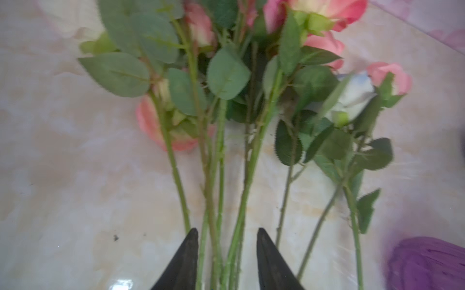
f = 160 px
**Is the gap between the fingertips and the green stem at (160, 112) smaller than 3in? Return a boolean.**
false

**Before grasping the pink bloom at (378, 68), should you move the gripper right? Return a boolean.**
true

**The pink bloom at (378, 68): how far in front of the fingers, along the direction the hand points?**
16cm

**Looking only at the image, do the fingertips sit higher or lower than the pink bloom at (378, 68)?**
lower

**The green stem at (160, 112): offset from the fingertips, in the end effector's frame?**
left: 5cm, up: 5cm, forward: 8cm

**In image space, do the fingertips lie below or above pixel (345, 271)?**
above

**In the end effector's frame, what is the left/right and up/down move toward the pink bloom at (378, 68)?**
right: 20cm, up: 8cm

